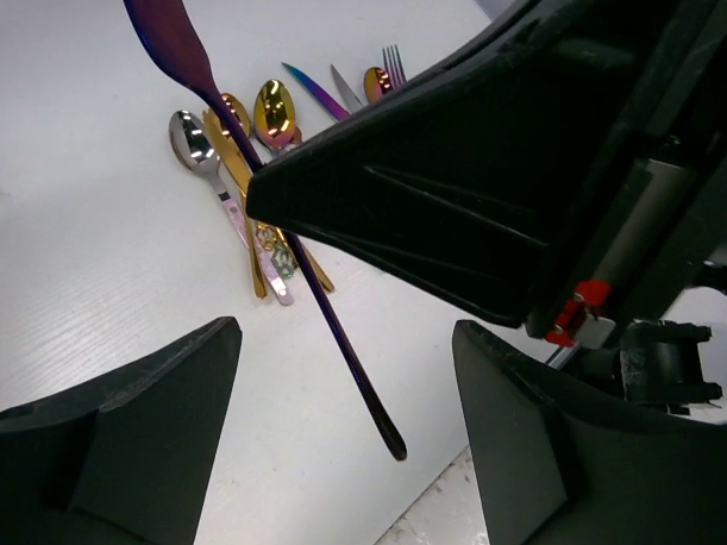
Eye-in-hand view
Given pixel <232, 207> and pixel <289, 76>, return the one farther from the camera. I think pixel <289, 76>.
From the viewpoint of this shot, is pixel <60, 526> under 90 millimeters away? yes
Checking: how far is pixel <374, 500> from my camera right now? It's about 411 millimeters away.
